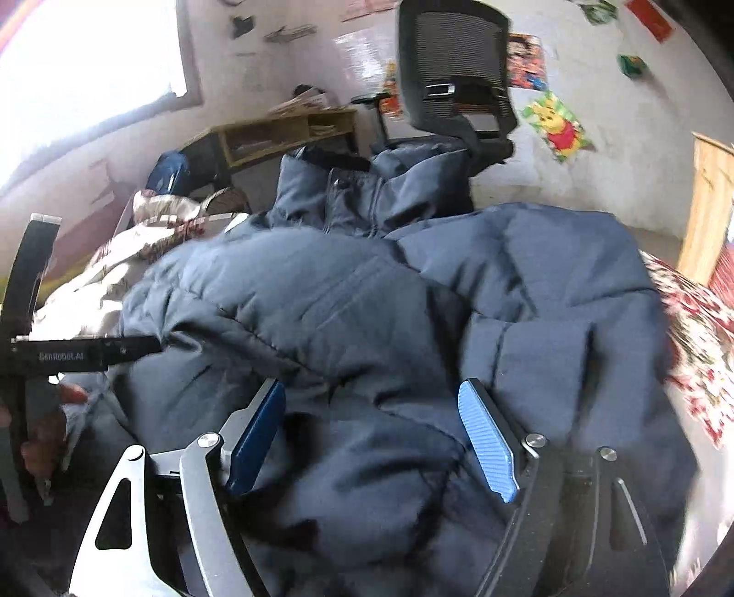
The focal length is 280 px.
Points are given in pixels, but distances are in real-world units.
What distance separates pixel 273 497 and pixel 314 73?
2.05m

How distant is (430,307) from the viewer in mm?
137

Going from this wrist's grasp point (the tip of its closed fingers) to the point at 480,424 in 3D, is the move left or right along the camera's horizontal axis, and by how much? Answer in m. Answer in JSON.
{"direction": "right", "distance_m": 0.037}

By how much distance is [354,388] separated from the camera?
0.412 feet

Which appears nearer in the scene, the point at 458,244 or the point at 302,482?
the point at 302,482

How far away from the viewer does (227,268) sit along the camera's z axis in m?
0.16

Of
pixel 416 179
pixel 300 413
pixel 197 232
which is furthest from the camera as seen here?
pixel 197 232

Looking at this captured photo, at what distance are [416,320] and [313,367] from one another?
55 millimetres

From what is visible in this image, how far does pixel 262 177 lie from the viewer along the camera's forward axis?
4.470 ft

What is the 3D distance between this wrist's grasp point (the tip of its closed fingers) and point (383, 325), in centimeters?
3.1

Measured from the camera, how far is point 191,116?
840 millimetres

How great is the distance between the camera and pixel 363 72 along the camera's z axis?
49.11 inches

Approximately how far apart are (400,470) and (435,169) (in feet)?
0.87

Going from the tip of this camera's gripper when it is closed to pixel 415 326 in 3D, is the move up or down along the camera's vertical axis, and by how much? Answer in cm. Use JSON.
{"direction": "up", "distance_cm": 2.9}

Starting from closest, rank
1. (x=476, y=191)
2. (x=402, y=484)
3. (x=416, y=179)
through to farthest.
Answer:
(x=402, y=484)
(x=416, y=179)
(x=476, y=191)

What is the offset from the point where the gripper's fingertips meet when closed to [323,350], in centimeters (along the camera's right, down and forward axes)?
(-2.3, -1.8, 0.2)

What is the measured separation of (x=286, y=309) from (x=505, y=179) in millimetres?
1713

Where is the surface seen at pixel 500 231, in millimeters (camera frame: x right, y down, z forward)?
(89, -54, 170)

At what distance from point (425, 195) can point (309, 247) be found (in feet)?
0.50

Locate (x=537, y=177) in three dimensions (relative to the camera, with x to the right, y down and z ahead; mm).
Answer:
(995, -790, 1300)

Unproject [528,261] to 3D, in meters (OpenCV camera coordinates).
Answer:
(0.097, -0.030, 0.149)

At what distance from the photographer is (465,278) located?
15.1 centimetres

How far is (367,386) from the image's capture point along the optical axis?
12.4 centimetres

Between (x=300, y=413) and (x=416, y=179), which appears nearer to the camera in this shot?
(x=300, y=413)

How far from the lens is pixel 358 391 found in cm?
12.4

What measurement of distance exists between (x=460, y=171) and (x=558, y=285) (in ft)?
0.60

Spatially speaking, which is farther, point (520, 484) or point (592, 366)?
point (592, 366)
